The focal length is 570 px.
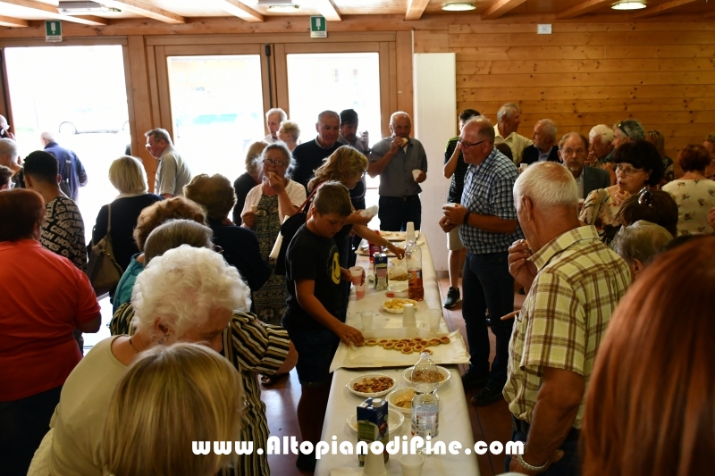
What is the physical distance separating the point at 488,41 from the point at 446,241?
220 cm

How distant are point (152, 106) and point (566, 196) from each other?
573 centimetres

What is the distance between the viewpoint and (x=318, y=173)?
3400mm

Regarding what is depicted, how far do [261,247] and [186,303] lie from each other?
211 centimetres

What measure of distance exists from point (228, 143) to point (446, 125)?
254 centimetres

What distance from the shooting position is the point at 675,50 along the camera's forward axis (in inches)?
243

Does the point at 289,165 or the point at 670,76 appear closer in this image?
the point at 289,165

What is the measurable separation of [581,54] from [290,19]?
317cm

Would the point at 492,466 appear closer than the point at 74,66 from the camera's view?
Yes

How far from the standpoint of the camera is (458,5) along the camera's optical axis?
524 cm

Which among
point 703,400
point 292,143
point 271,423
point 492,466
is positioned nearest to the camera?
point 703,400

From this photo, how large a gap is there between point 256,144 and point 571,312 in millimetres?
3091

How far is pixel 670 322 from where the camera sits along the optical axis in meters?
0.59

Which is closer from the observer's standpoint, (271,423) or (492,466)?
(492,466)

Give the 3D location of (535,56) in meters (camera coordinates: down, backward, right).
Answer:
(-1.95, -6.08, 1.92)

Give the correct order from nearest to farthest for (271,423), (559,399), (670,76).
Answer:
(559,399) → (271,423) → (670,76)

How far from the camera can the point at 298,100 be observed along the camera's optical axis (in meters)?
6.49

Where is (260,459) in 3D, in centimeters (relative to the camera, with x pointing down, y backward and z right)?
(66, -168, -29)

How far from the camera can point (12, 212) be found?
87.8 inches

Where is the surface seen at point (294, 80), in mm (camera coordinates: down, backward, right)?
(-1789, -6426, -717)

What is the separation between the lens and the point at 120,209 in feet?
10.6

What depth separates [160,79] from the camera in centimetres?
636

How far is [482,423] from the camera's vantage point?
3.28 meters
